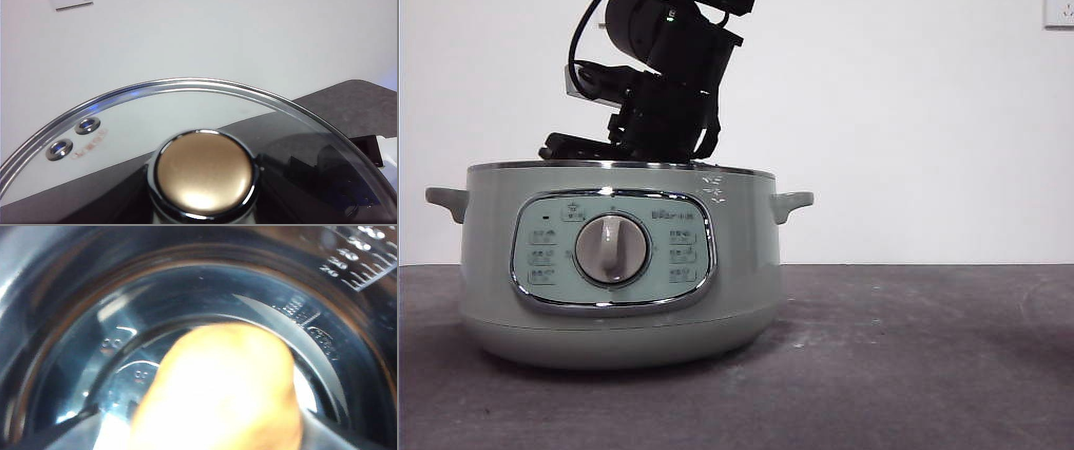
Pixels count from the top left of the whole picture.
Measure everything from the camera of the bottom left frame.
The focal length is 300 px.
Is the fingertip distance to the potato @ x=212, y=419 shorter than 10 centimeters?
yes
